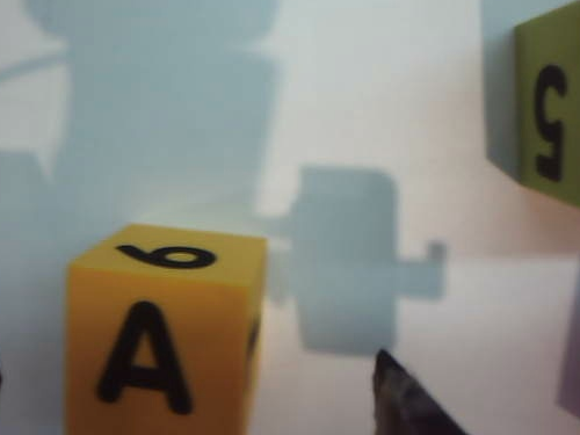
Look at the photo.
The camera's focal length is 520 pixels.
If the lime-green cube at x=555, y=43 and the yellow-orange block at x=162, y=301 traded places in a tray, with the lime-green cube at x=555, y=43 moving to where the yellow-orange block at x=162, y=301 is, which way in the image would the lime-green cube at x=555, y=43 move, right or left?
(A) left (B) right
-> A
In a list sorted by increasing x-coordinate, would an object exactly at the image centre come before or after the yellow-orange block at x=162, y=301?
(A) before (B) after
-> B
